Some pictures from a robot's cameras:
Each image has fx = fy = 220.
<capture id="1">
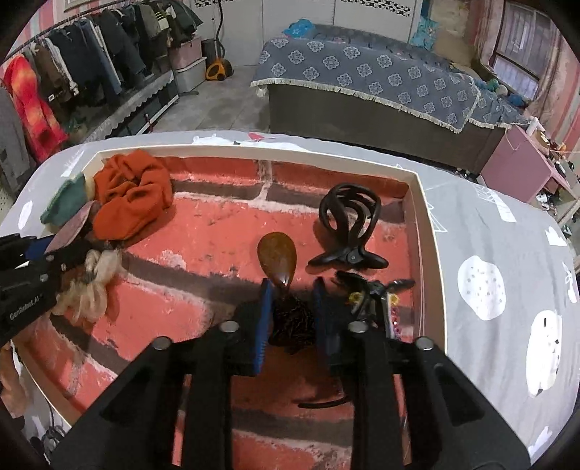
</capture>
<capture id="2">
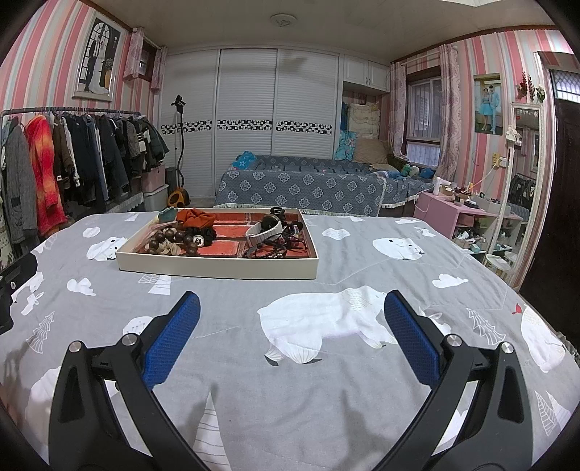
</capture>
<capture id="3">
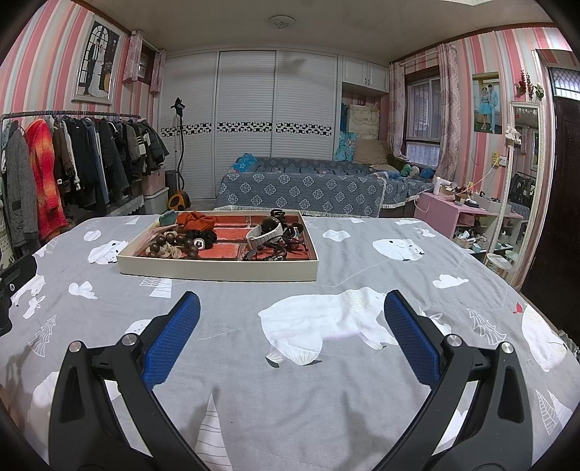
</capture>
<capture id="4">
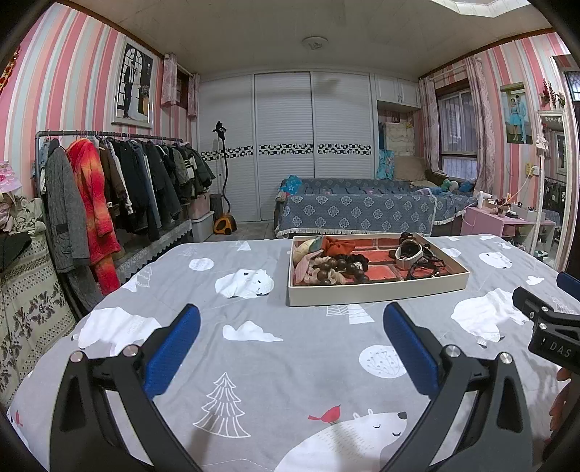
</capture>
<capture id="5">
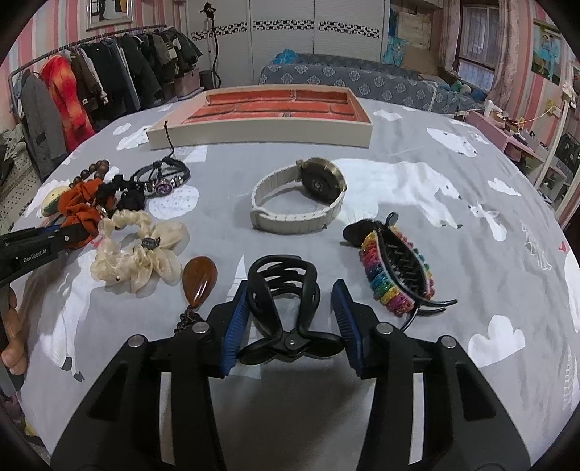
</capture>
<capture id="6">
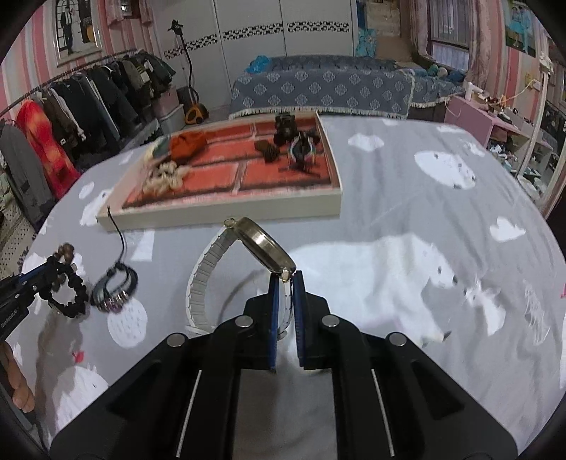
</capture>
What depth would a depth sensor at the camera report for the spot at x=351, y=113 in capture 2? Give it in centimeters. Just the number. 339.0
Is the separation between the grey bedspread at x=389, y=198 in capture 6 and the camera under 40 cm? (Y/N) Y
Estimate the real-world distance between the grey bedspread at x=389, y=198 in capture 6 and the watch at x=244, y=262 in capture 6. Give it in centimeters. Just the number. 17.1
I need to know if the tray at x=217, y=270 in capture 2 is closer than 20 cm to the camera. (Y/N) N
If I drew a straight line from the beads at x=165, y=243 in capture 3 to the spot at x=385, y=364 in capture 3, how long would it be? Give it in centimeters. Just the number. 38.5
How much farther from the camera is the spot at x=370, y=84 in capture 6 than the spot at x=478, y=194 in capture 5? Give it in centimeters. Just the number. 98.7
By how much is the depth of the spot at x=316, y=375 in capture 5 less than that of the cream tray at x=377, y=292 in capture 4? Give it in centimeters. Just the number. 22.0
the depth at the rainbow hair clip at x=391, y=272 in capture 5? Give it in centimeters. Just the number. 12.5
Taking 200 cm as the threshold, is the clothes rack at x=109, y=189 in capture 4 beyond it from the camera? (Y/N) N
